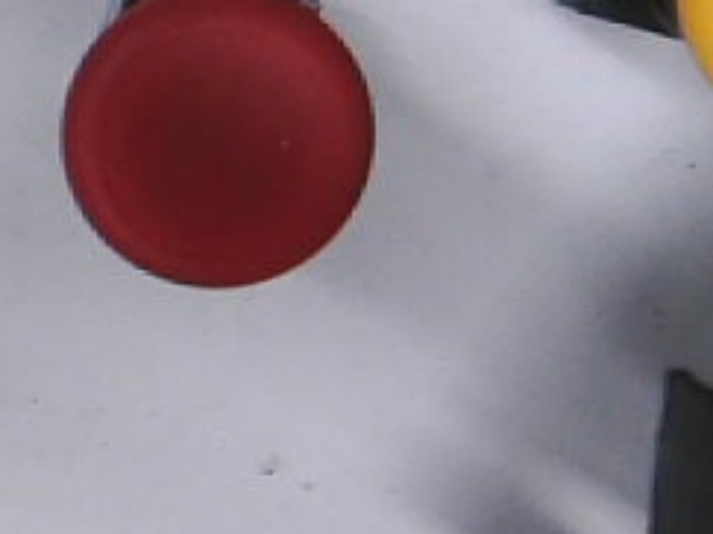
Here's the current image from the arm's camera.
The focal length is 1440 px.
the red button at pixel (215, 118) physical width: 0.04 m
the red button at pixel (215, 118) z-depth: 0.17 m
